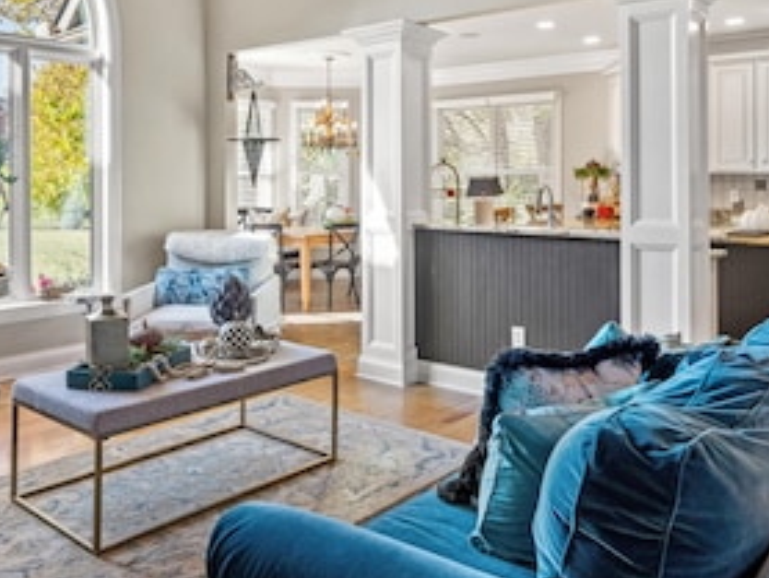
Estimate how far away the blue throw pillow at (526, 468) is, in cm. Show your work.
Edges: (554, 405), (488, 555)
Real size ≈ 32.7 cm
Size in the image = √((554 − 488)² + (555 − 405)²) = 164 px
Focal length ≈ 780 px
Depth = focal length × real size ÷ size in the image = 780 × 32.7 ÷ 164 = 155.5 cm
